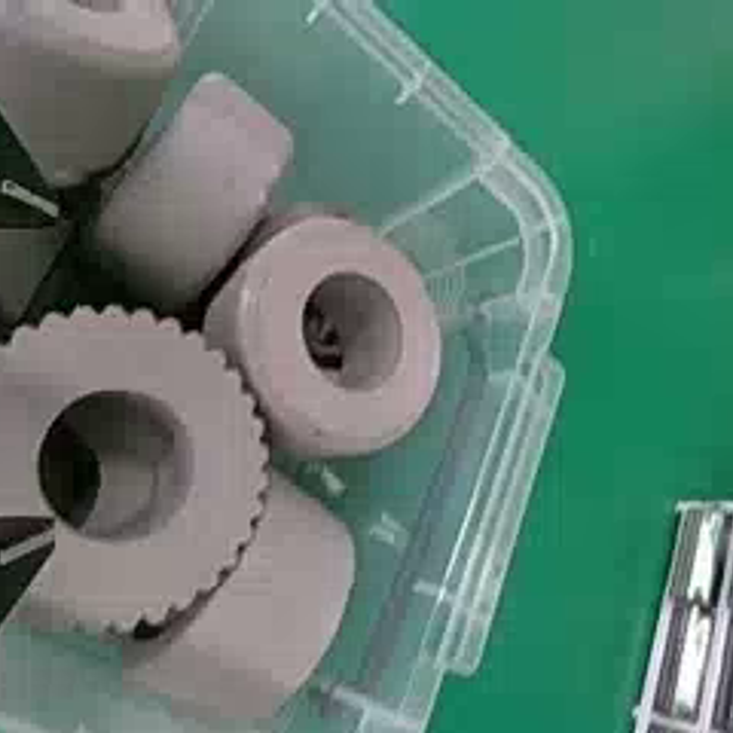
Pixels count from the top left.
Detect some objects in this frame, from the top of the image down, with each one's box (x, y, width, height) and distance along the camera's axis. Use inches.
- white plastic ring: [89, 73, 204, 242], 9.9 in
- white plastic ring: [205, 217, 235, 241], 12.4 in
- white plastic ring: [122, 473, 232, 251], 9.2 in

